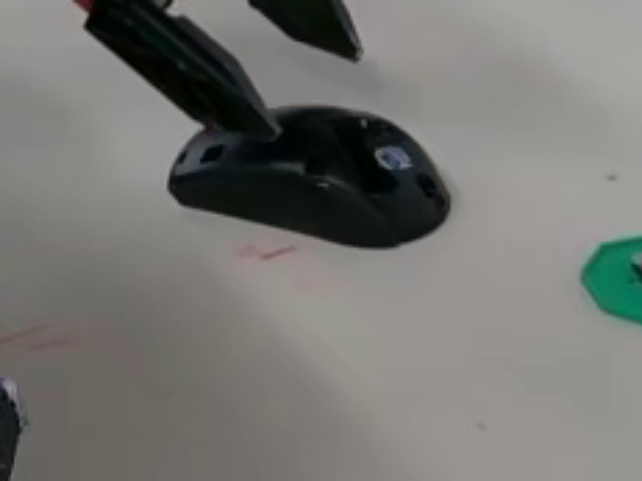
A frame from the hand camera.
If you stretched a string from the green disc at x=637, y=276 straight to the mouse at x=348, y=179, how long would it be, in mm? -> That's roughly 108 mm.
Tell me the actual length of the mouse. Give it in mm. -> Around 104 mm long.
